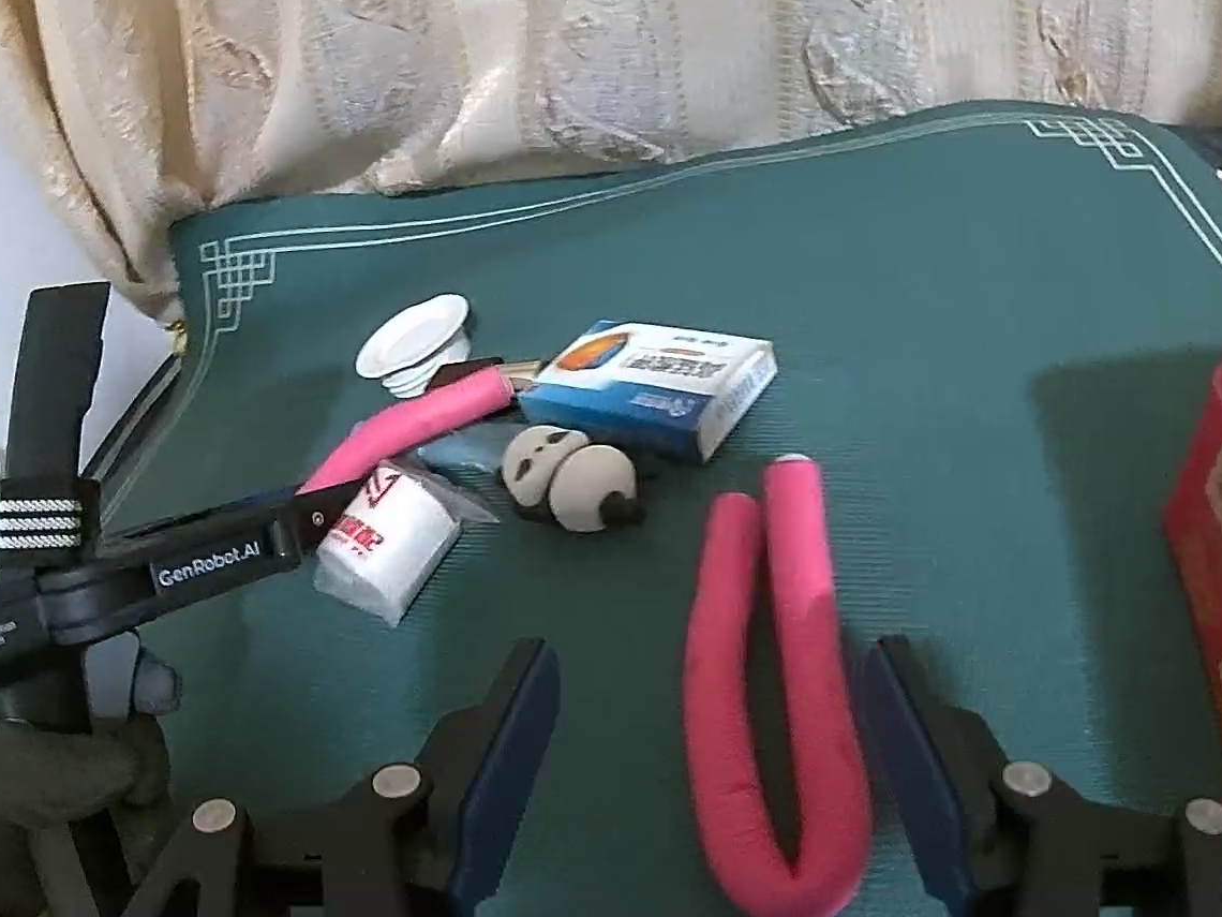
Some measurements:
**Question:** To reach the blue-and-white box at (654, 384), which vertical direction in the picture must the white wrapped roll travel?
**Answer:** up

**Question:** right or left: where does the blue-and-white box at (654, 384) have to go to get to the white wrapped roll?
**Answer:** left

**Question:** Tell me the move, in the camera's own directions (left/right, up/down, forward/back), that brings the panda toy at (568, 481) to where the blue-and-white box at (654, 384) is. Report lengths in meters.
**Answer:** 0.024 to the right, then 0.033 up, then 0.027 forward

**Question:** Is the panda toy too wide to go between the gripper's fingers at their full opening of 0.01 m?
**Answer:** yep

